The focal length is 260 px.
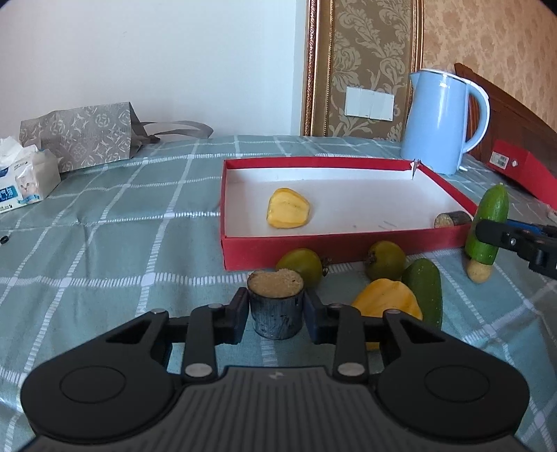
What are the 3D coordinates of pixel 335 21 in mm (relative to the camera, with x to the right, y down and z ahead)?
(171, -600, 548)

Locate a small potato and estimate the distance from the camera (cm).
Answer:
(479,272), 19.4 cm

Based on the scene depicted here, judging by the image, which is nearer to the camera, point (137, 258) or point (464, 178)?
point (137, 258)

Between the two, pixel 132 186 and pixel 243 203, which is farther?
pixel 132 186

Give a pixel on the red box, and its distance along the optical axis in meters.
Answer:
[313, 245], 0.206 meters

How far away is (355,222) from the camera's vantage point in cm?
28.4

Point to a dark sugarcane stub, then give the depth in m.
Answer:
(276, 306), 0.134 m

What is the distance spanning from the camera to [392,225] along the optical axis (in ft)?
0.94

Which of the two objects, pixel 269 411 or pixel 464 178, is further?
pixel 464 178

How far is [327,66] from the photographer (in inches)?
24.25

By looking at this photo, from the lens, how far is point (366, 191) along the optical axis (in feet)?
1.15

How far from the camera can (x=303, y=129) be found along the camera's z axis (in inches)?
27.96

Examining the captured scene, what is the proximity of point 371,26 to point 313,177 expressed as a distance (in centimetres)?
62.3

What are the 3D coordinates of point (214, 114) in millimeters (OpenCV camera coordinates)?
(-187, -360, 726)

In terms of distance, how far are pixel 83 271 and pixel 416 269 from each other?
0.29 metres

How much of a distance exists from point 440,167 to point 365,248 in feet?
1.42

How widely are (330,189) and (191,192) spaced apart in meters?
0.19

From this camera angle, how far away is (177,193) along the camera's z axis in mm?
334

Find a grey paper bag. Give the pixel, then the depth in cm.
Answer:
(80, 136), 39.2 cm

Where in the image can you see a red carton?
(518, 170)

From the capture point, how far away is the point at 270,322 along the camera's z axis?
5.55 inches

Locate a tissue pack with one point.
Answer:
[24, 181]

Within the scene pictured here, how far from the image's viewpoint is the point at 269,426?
42 mm
